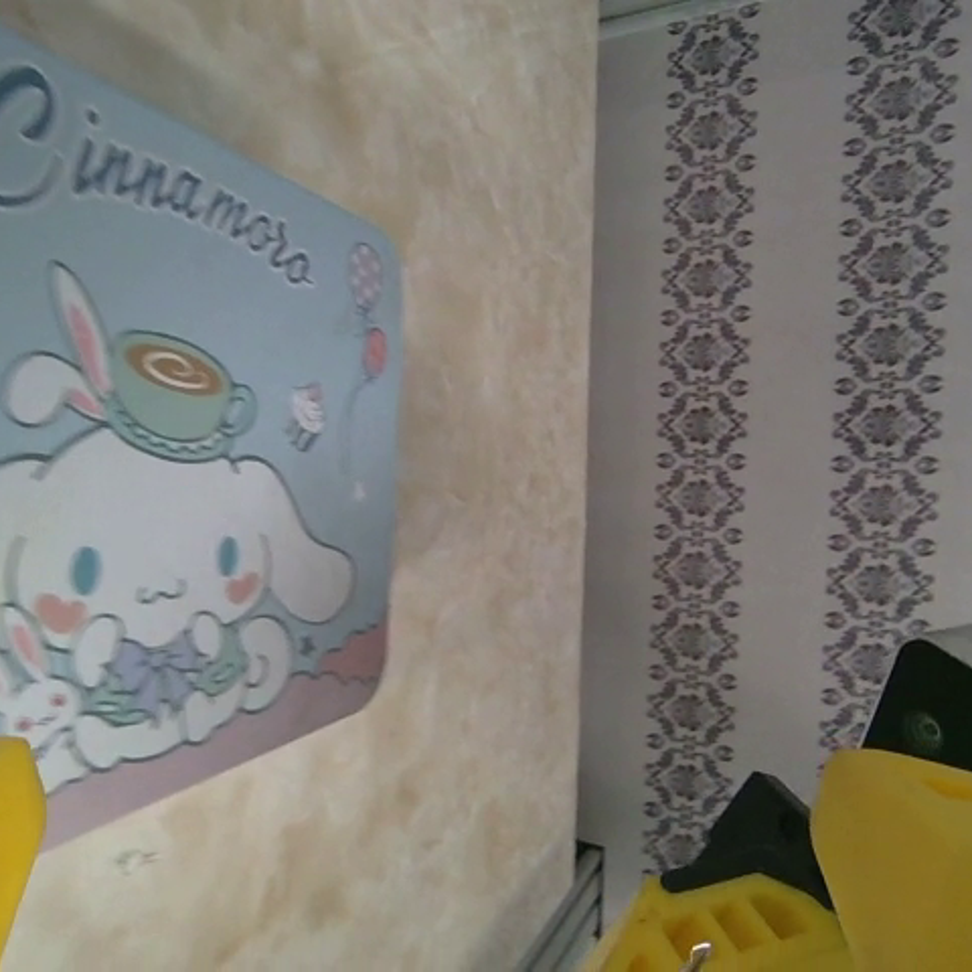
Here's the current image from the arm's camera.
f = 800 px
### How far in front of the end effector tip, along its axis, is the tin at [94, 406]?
Estimated 2.3 inches.

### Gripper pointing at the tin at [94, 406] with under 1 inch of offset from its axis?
no

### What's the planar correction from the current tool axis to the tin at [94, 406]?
It's 2.2 inches to the left and 1.0 inches up.

